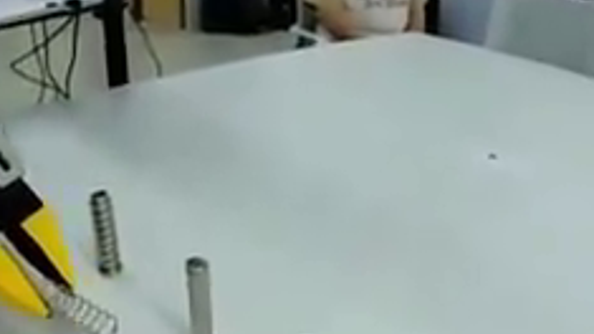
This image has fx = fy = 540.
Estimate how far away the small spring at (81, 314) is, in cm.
28.9
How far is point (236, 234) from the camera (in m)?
0.400
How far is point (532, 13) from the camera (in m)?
1.017
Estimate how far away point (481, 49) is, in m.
1.090
